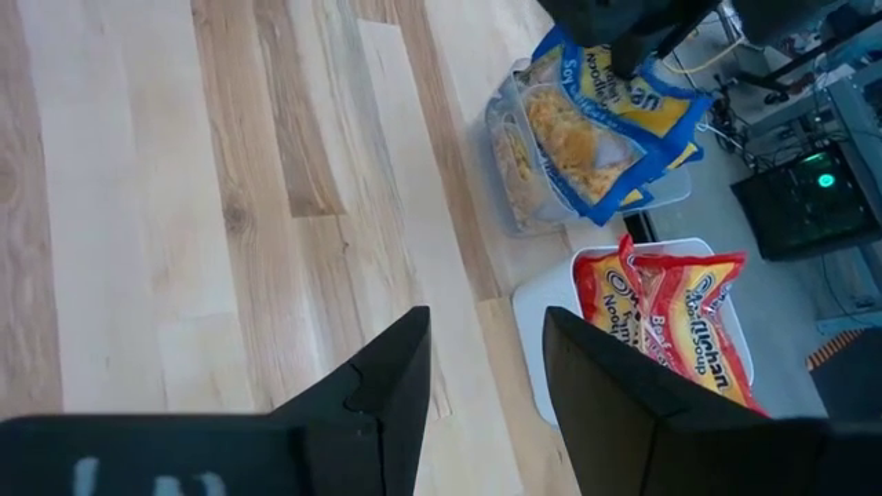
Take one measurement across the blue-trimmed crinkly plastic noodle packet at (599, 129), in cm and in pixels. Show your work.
Actual size ≈ 13.0 cm
Edges: (518, 83), (668, 169)
Size in the image = √((668 - 518)² + (169 - 83)²) = 173 px
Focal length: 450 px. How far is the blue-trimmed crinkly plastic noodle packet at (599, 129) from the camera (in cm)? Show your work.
Depth = focal length · actual size / size in the image = 450 · 13.0 / 173 = 33.8 cm
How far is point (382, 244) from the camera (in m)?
0.344
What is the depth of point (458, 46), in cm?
45.3
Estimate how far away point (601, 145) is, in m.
0.320
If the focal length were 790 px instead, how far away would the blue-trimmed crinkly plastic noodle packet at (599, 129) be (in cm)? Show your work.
Depth = focal length · actual size / size in the image = 790 · 13.0 / 173 = 59.4 cm
